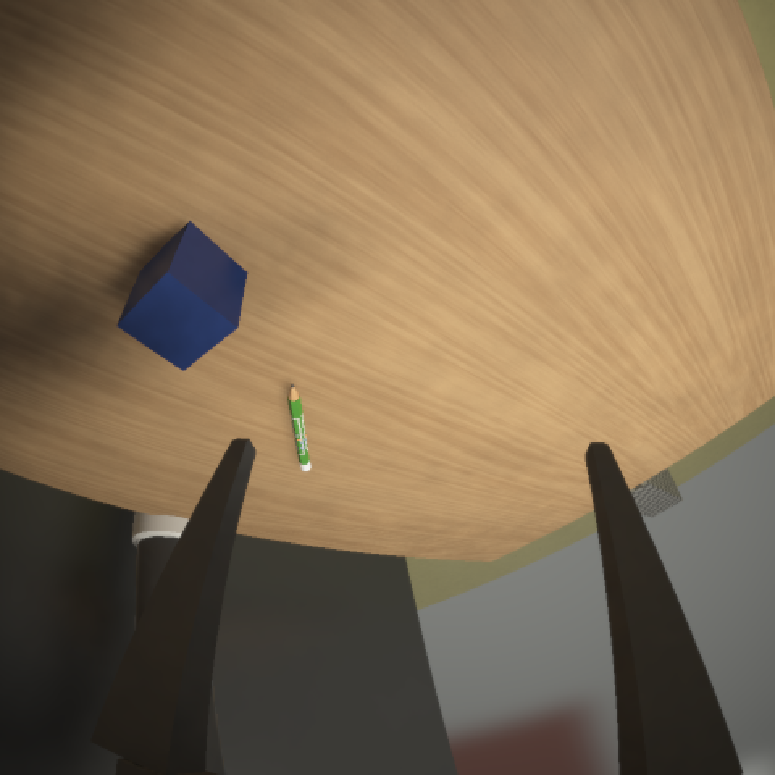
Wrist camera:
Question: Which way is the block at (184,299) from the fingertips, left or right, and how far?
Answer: About 3.8 inches left.

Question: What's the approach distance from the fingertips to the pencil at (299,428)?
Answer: About 3.9 inches, forward only.

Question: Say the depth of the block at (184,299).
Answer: Somewhere near 5.9 inches.

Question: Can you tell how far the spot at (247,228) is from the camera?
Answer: The camera is 6.9 inches from the spot at (247,228).

